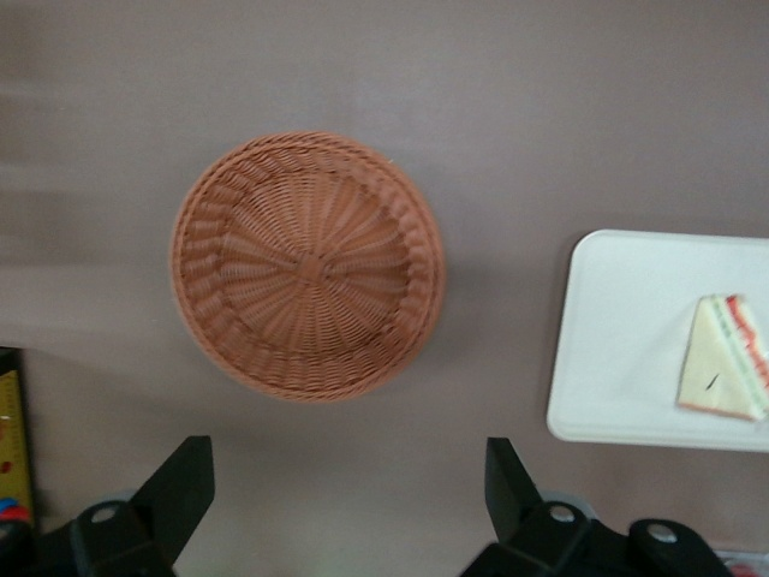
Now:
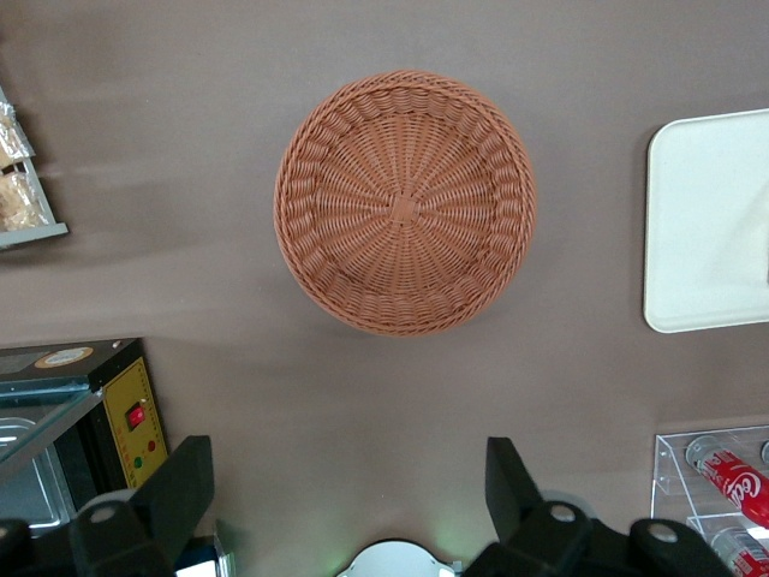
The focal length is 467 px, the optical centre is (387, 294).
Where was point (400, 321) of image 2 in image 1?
[288, 384]
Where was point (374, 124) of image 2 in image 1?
[293, 177]
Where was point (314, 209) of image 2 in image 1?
[220, 252]
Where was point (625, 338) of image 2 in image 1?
[526, 437]
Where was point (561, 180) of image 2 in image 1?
[481, 268]
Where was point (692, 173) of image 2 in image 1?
[614, 285]
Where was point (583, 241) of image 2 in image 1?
[495, 332]
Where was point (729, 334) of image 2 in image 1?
[632, 451]
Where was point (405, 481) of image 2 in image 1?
[279, 544]
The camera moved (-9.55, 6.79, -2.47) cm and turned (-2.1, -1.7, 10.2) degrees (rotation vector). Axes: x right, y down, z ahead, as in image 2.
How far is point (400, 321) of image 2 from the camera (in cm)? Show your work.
Same point in image 1: (288, 384)
Lens distortion: small
Corrected for the turn = (288, 384) rotated by (2.1, 1.7, -10.2) degrees = (319, 381)
Disparity in x = 319 − 400 = -81 px
Pixels from centre = 319 − 387 = -68 px
Depth = (focal length × move right − pixels from centre × move ahead) ÷ disparity = (467 × (-9.55) − (-68) × (-2.47)) ÷ (-81) = (-4459.85 − 167.96) ÷ (-81) = -4627.81 ÷ (-81) = 57.1 cm
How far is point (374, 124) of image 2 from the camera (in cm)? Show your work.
Same point in image 1: (293, 177)
Lens distortion: small
Corrected for the turn = (293, 177) rotated by (2.1, 1.7, -10.2) degrees = (286, 177)
Disparity in x = 286 − 374 = -88 px
Pixels from centre = 286 − 387 = -101 px
Depth = (focal length × move right − pixels from centre × move ahead) ÷ disparity = (467 × (-9.55) − (-101) × (-2.47)) ÷ (-88) = (-4459.85 − 249.47) ÷ (-88) = -4709.32 ÷ (-88) = 53.5 cm
